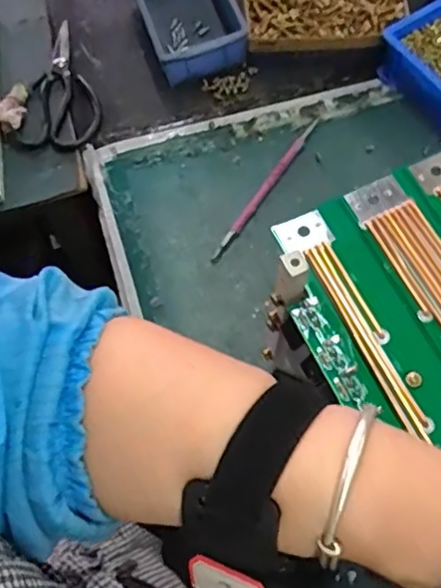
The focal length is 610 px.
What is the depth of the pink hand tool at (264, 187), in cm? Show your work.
Edges: (317, 118), (211, 262)
Real size across the view ≈ 17.3 cm
Size in the image = √((317 - 211)² + (262 - 118)²) = 179 px
Distance from the camera = focal length × real size / size in the image = 610 × 17.3 / 179 = 59.0 cm
